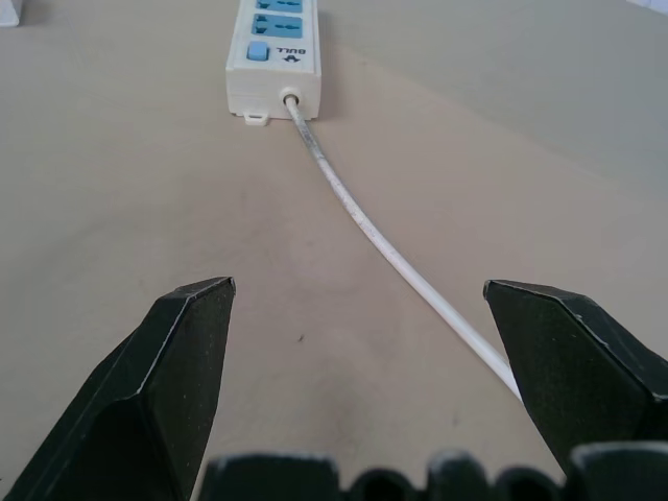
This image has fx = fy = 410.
Which one is less deep in the scene, the strip at [273, 51] or the spot at [118, 252]?
Answer: the spot at [118, 252]
Which one is less deep in the scene, the spot at [440, 319] or the spot at [597, 341]?
Answer: the spot at [597, 341]
Which one is less deep in the scene, the spot at [329, 116] or the spot at [342, 208]?
Answer: the spot at [342, 208]
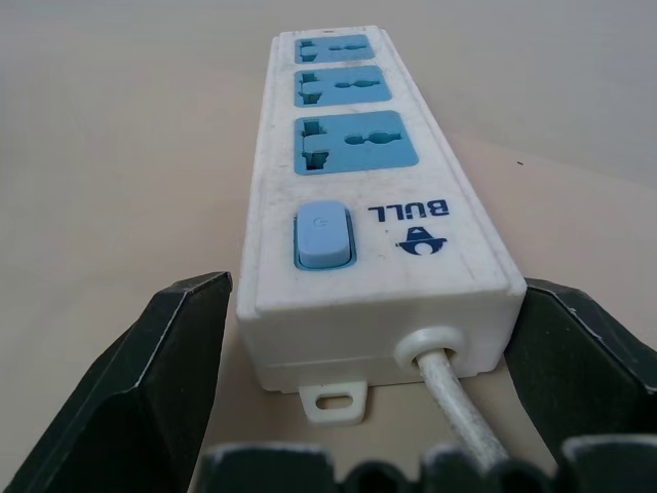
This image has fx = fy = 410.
Which one is less deep in the scene, the spot at [308, 333] or the spot at [282, 95]?
Answer: the spot at [308, 333]
Which one is less deep in the scene, the spot at [374, 405] or the spot at [143, 383]?
Answer: the spot at [143, 383]
Which one is less deep in the scene, the spot at [363, 425] or the spot at [143, 335]?
Answer: the spot at [143, 335]
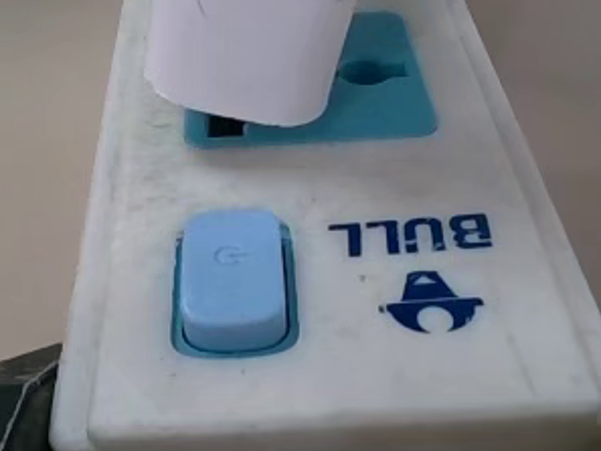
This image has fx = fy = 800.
Which one is less deep in the scene, the spot at [405, 85] or the pale blue rocker switch at [229, 282]?
Answer: the pale blue rocker switch at [229, 282]
Which one is less deep in the scene, the spot at [454, 427] or the spot at [442, 195]?
Answer: the spot at [454, 427]
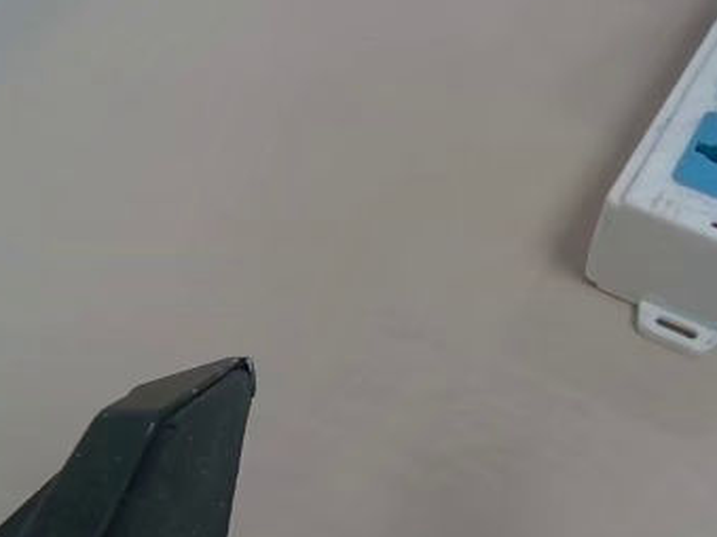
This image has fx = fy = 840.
Which one is less deep in the scene, the spot at [663, 440] or the spot at [495, 151]?
Answer: the spot at [663, 440]
Which one is less deep in the scene, the spot at [221, 390] or the spot at [309, 286]?
Answer: the spot at [221, 390]
